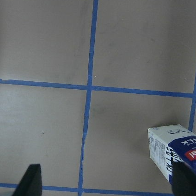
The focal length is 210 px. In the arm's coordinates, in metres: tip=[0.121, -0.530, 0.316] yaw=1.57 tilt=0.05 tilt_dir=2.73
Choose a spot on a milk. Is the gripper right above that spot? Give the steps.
Milk: at (190, 157)
Going straight down, the gripper lands at: (92, 109)
Offset right in the image: about 0.142 m
Offset up in the image: about -0.053 m
Image right, in the arm's axes = (cos(yaw), sin(yaw)) = (cos(1.57), sin(1.57)) = (0.001, 1.000)
Image up, in the arm's axes = (-sin(yaw), cos(yaw)) = (-1.000, 0.001)
Move = offset right * image right + offset up * image up = 0.142 * (0.001, 1.000) + (-0.053) * (-1.000, 0.001) = (0.053, 0.142) m
New position = tip + move = (0.121, -0.530) + (0.053, 0.142) = (0.174, -0.388) m
Distance to move = sqrt(0.053^2 + 0.142^2) = 0.152 m
Lined up (within 0.02 m)? 0.152 >= 0.02, so no
